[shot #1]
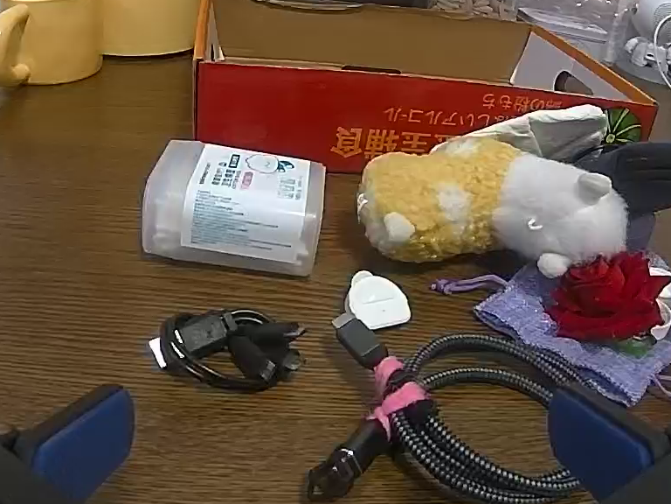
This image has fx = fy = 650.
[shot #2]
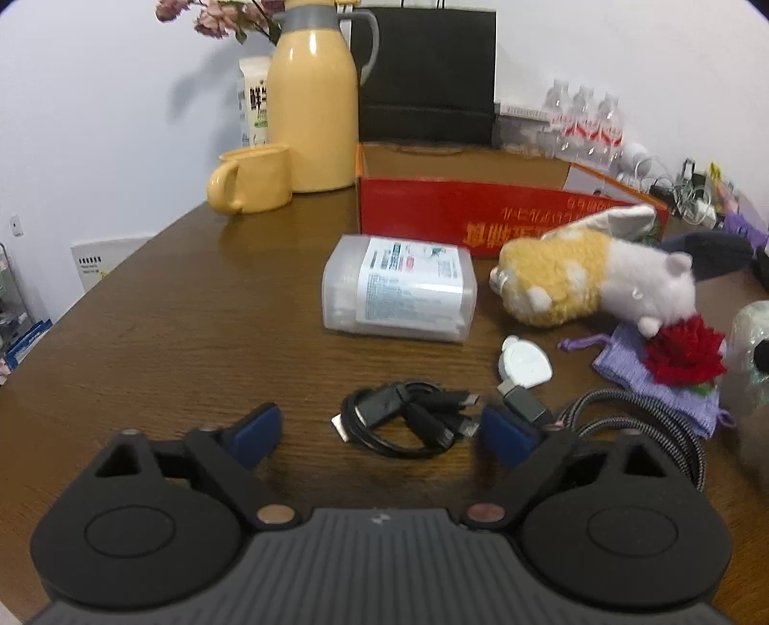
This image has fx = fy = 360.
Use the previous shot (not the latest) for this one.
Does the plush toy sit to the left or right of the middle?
Right.
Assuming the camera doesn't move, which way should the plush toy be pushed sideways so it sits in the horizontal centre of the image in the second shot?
Left.
